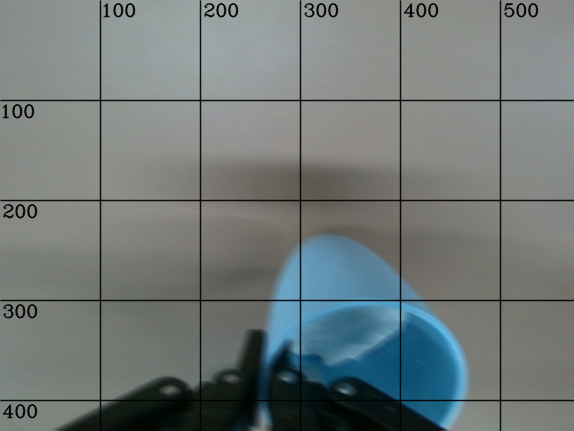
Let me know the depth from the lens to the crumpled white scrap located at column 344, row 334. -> Approximately 18.7 cm.
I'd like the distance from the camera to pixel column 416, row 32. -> That's 23.4 cm.
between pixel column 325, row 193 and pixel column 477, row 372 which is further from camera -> My answer is pixel column 477, row 372.
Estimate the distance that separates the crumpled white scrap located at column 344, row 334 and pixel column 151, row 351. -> That's roughly 19.7 cm.
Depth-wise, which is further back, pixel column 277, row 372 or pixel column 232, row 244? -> Pixel column 232, row 244.
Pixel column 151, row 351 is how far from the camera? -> Pixel column 151, row 351 sits about 30.3 cm away.
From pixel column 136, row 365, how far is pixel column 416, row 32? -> approx 34.8 cm
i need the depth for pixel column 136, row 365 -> Maybe 30.7 cm.
